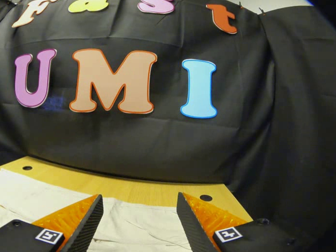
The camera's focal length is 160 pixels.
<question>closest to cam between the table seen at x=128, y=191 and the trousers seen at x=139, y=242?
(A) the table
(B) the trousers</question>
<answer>B</answer>
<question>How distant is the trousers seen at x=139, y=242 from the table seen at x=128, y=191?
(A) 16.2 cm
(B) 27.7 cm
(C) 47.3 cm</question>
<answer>B</answer>
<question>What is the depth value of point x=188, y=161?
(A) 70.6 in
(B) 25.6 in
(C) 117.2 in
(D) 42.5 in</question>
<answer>B</answer>
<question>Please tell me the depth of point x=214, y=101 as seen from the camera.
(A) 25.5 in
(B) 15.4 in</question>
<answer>A</answer>
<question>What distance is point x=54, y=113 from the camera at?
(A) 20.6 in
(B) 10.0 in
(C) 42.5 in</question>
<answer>A</answer>
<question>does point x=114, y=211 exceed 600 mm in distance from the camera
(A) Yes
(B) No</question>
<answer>B</answer>
